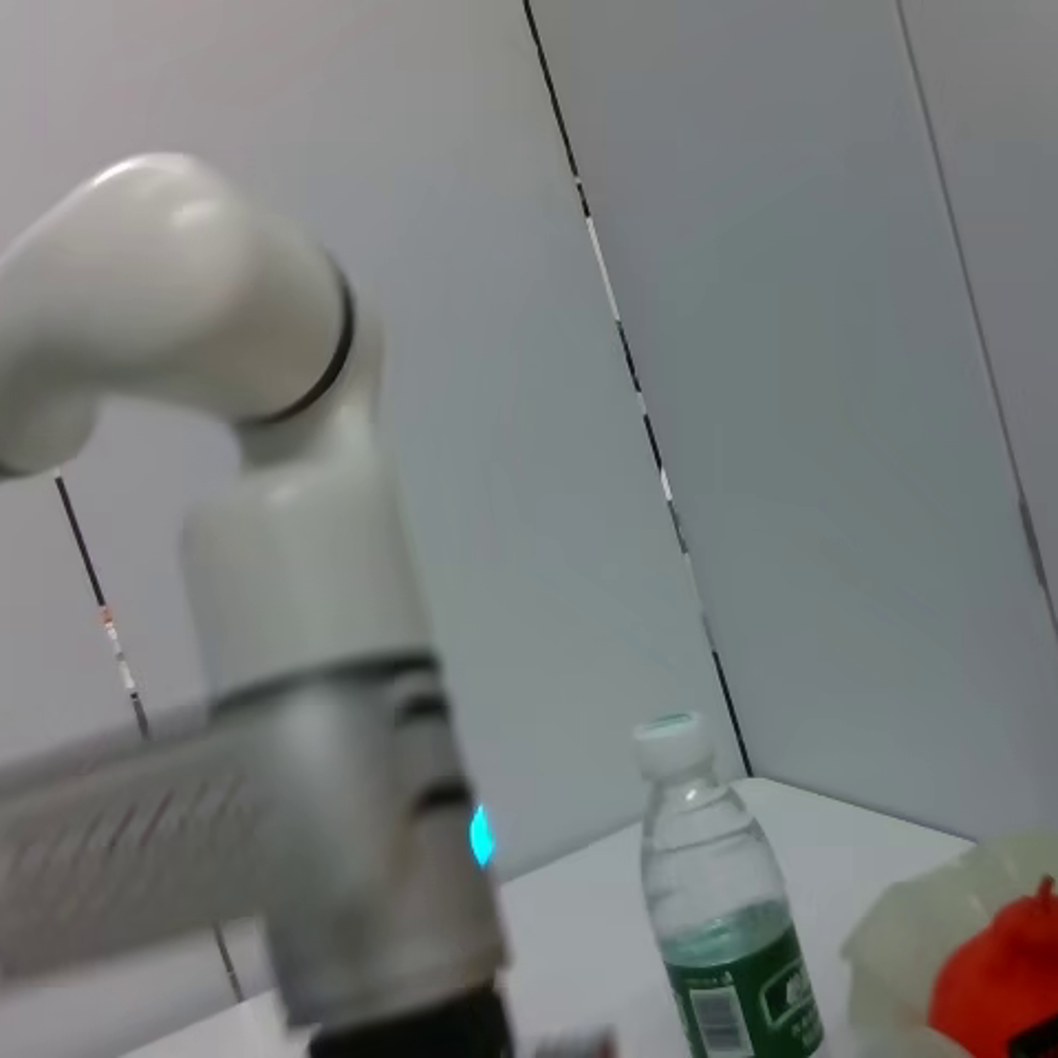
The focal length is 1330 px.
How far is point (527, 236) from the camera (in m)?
0.995
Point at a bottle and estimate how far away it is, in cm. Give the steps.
Location: (713, 882)
Endpoints: (648, 911), (780, 875)
Span in the image = sqrt((780 - 648)**2 + (911 - 875)**2) = 137 px
Physical span ~ 5.9 cm
Depth = focal length * physical span / span in the image = 1330 * 5.9 / 137 = 57.3 cm
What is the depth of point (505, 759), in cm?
98.7
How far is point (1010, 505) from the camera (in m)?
0.690
